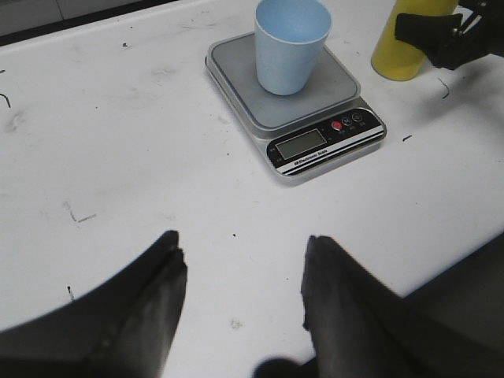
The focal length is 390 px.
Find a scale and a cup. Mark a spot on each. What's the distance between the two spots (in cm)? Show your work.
Scale: at (309, 131), depth ≈ 42.7 cm
Cup: at (293, 27), depth ≈ 40.9 cm
Offset across the image ≈ 10.9 cm
Depth offset = 42.7 − 40.9 = 1.8 cm
Total distance = √(offset across the image² + depth offset²) = √(10.9² + 1.8²) = 11.0 cm
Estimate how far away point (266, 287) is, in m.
0.35
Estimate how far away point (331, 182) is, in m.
0.42
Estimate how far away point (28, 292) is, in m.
0.33
